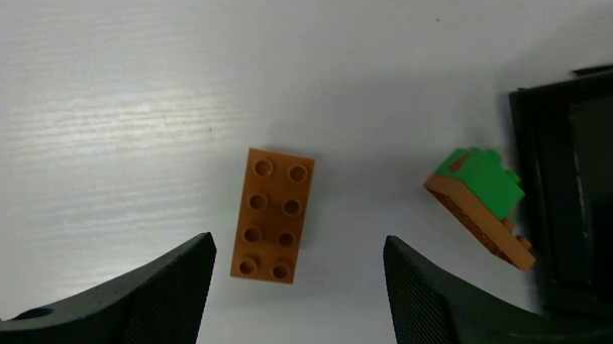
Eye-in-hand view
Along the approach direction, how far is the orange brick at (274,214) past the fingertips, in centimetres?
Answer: Around 3 cm forward.
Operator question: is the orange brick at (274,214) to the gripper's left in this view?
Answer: yes
